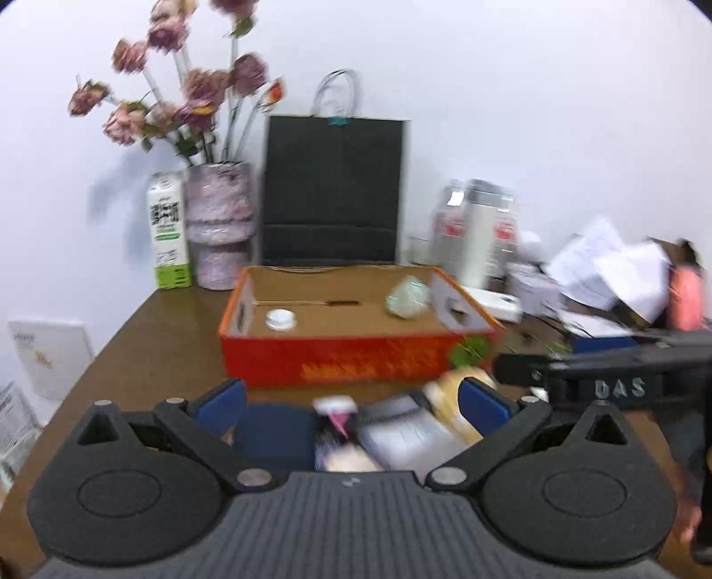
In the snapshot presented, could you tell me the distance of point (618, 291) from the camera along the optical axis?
0.547m

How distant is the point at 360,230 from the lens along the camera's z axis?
1.966 feet

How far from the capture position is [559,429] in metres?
0.078

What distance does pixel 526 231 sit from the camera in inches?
28.07

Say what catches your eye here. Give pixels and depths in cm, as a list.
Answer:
- brown table [146,356]: 39.5 cm
- red cardboard box [356,360]: 36.1 cm
- white ridged cap [280,319]: 48.7 cm
- blurred white packet [400,434]: 25.7 cm

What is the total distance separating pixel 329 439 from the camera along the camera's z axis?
262 mm

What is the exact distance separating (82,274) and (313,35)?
811mm

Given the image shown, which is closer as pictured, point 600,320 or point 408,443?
point 408,443

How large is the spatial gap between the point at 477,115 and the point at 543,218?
1.028ft

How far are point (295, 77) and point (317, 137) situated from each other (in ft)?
0.584

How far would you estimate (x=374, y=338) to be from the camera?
0.350 meters

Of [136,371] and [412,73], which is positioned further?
[412,73]

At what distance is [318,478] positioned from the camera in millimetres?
59

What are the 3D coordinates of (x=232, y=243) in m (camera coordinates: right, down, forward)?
(-0.221, -0.100, 0.574)

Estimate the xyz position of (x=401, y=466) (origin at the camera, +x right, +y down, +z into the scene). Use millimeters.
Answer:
(37, 129, 230)

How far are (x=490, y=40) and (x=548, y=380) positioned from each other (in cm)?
78.4

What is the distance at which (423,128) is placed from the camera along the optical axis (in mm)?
631

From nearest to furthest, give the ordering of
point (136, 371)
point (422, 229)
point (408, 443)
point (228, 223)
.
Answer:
1. point (408, 443)
2. point (136, 371)
3. point (228, 223)
4. point (422, 229)
